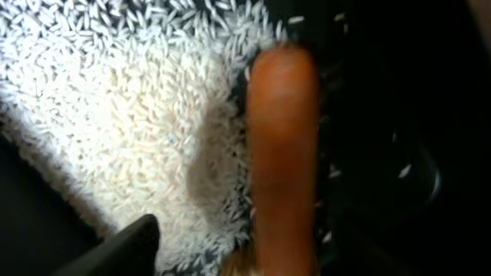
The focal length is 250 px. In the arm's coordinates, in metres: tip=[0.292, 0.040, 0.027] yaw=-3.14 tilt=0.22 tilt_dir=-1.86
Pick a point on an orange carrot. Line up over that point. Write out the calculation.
Orange carrot: pixel (280, 160)
Where the gripper would land: (241, 190)
Offset right in the picture ≈ 0.014 m
Offset up in the picture ≈ 0.023 m
Picture right, in the arm's axes = (cos(yaw), sin(yaw)) = (cos(-3.14), sin(-3.14)) = (-1.000, -0.002)
Picture up, in the arm's axes = (-sin(yaw), cos(yaw)) = (0.002, -1.000)
Move = offset right × picture right + offset up × picture up = 0.014 × (-1.000, -0.002) + 0.023 × (0.002, -1.000) = (-0.014, -0.023) m
Goal = tip + move = (0.292, 0.040) + (-0.014, -0.023) = (0.278, 0.017) m
Distance to move = √((-0.014)² + (-0.023)²) = 0.027 m
Already lined up (within 0.02 m)? 0.027 ≥ 0.02, so no
